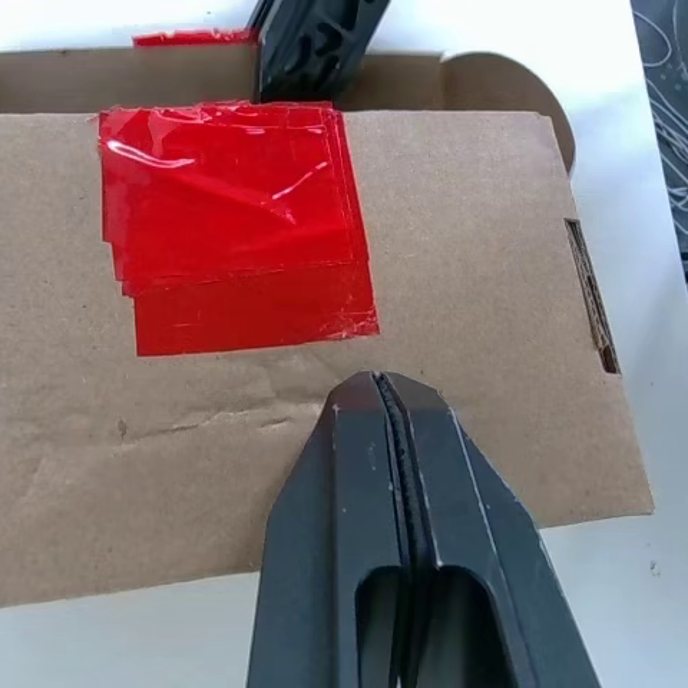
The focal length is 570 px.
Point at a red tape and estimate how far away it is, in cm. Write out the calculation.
Location: (234, 222)
Edges: (103, 236), (359, 212)
Span in the image = √((359 − 103)² + (236 − 212)²) = 257 px
True span ≈ 4.7 cm
Depth = focal length × true span ÷ span in the image = 570 × 4.7 ÷ 257 = 10.4 cm
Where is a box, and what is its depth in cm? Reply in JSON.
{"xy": [59, 465], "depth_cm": 9.1}
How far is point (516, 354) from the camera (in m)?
0.108
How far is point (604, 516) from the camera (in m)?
0.103
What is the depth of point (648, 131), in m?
0.189
